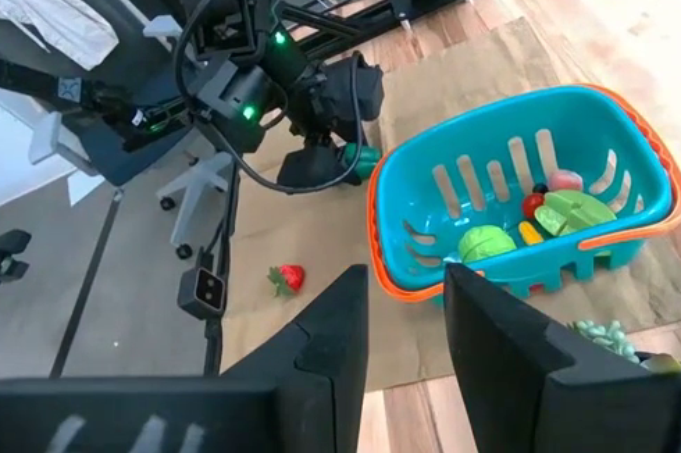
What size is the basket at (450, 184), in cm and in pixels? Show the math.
True size ≈ 24.3 cm
Edges: (371, 247), (666, 149)
Apparent size = √((666 − 371)² + (247 − 149)²) = 311 px
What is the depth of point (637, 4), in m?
0.571
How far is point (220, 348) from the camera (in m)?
0.506
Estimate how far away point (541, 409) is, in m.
0.059
